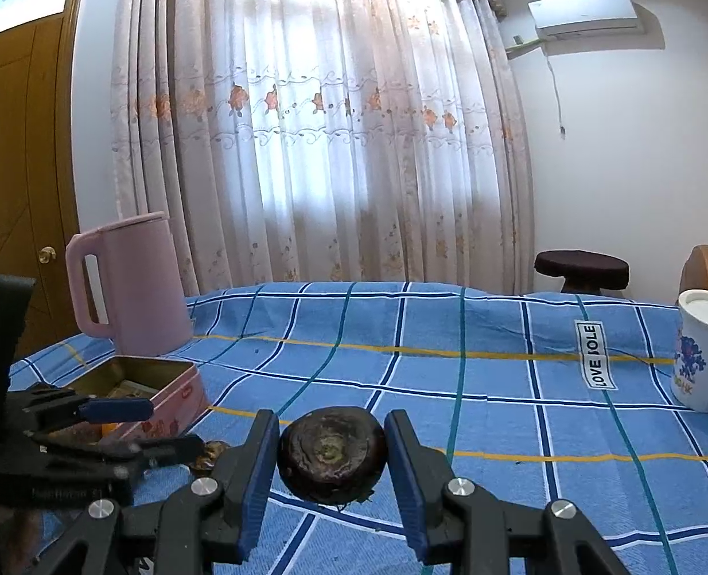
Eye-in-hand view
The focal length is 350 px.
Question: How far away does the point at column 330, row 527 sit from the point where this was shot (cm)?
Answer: 17.4 centimetres

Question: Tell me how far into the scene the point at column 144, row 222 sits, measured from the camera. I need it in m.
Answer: 0.444 metres

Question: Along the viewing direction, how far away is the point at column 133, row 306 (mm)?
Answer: 450 millimetres

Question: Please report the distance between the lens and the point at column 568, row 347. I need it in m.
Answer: 0.334 metres

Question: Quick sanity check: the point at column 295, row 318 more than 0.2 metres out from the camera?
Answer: Yes

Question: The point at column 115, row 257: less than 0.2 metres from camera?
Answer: No

